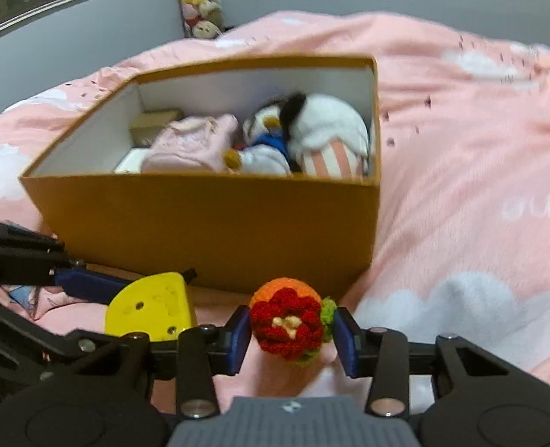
Depth comparison of the surface at [125, 232] and the surface at [133, 123]: the farther is the surface at [133, 123].
Depth comparison of the surface at [319, 335] and the surface at [211, 276]: the farther is the surface at [211, 276].
The vector from the surface at [391, 59] to the surface at [319, 335] has a length of 506 mm.
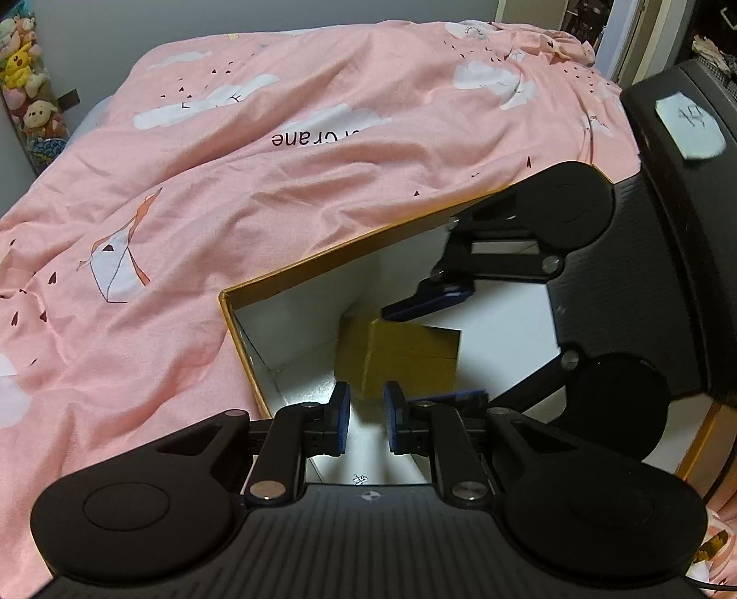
Depth comparison of the surface at [261, 468] and the surface at [574, 410]: the farther is the surface at [574, 410].
Depth comparison of the surface at [424, 425] and the surface at [405, 364]: the farther is the surface at [405, 364].
The vector from the surface at [222, 108] to the surface at [471, 131] has a length of 309 mm.
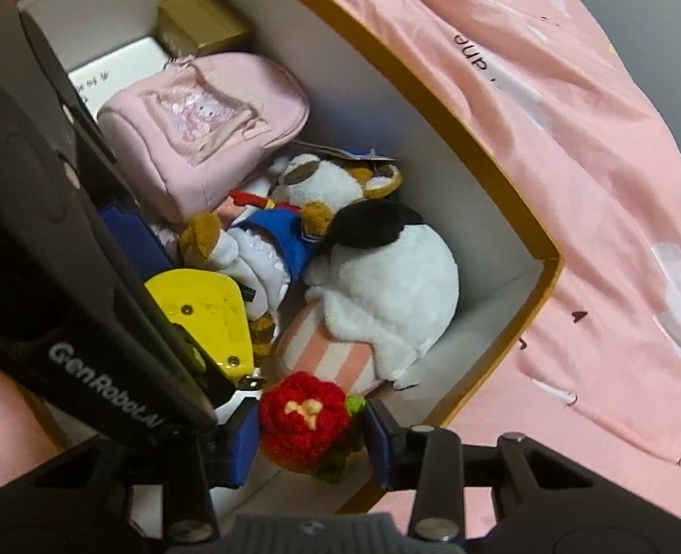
Depth comparison of the surface at [473, 435] and the surface at [396, 45]: the farther is the surface at [396, 45].
Depth comparison of the surface at [169, 267] and the surface at [489, 191]: the farther is the surface at [489, 191].
The vector from the surface at [489, 191] to the surface at [169, 267] has a length of 156 mm.
